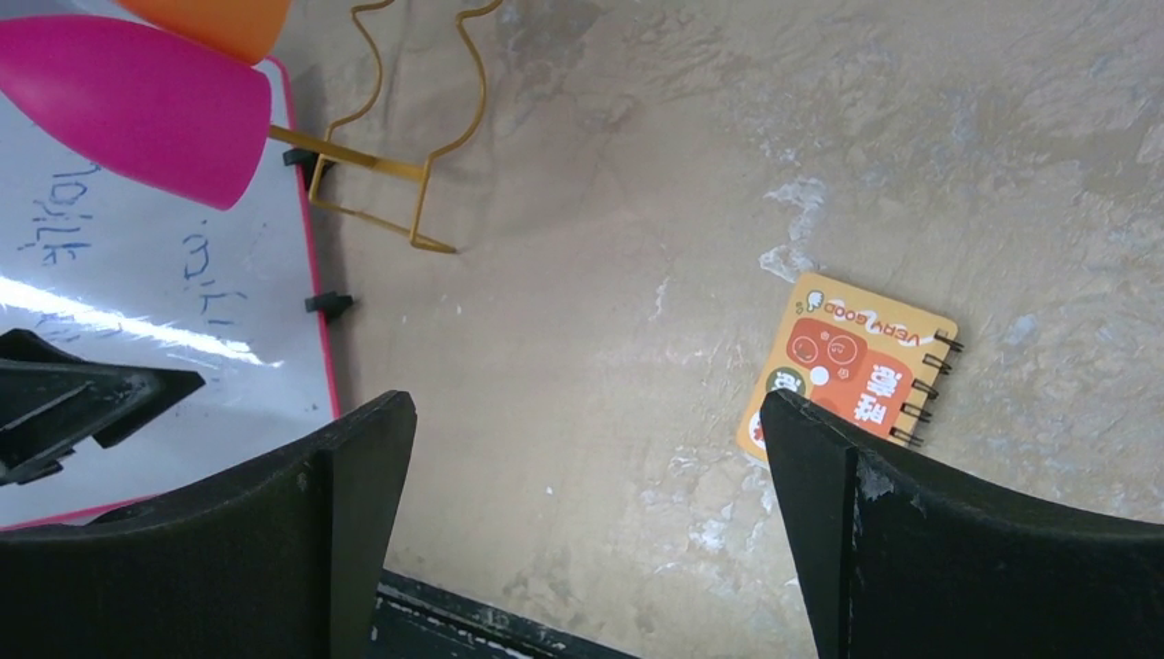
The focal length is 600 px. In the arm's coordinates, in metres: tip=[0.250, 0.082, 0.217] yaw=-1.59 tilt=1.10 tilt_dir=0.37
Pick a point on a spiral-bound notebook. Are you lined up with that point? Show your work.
Spiral-bound notebook: pixel (862, 349)
Going straight down, the gripper lands at: (825, 391)
Offset right in the picture ≈ 0.023 m
Offset up in the picture ≈ 0.021 m
Picture right, in the arm's axes = (cos(yaw), sin(yaw)) = (cos(-1.59), sin(-1.59)) = (-0.019, -1.000)
Picture up, in the arm's axes = (-sin(yaw), cos(yaw)) = (1.000, -0.019)
Move = offset right * picture right + offset up * picture up = 0.023 * (-0.019, -1.000) + 0.021 * (1.000, -0.019) = (0.021, -0.023) m
Goal = tip + move = (0.250, 0.082) + (0.021, -0.023) = (0.271, 0.059) m
Distance to move = sqrt(0.021^2 + (-0.023)^2) = 0.031 m
Lined up (within 0.02 m)? 0.031 >= 0.02, so no
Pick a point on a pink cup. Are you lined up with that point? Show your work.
Pink cup: pixel (139, 96)
Going straight down, the gripper lands at: (825, 391)
Offset right in the picture ≈ -0.251 m
Offset up in the picture ≈ 0.143 m
Picture right, in the arm's axes = (cos(yaw), sin(yaw)) = (cos(-1.59), sin(-1.59)) = (-0.019, -1.000)
Picture up, in the arm's axes = (-sin(yaw), cos(yaw)) = (1.000, -0.019)
Move = offset right * picture right + offset up * picture up = -0.251 * (-0.019, -1.000) + 0.143 * (1.000, -0.019) = (0.148, 0.248) m
Goal = tip + move = (0.250, 0.082) + (0.148, 0.248) = (0.398, 0.330) m
Distance to move = sqrt(0.148^2 + 0.248^2) = 0.289 m
Lined up (within 0.02 m)? 0.289 >= 0.02, so no
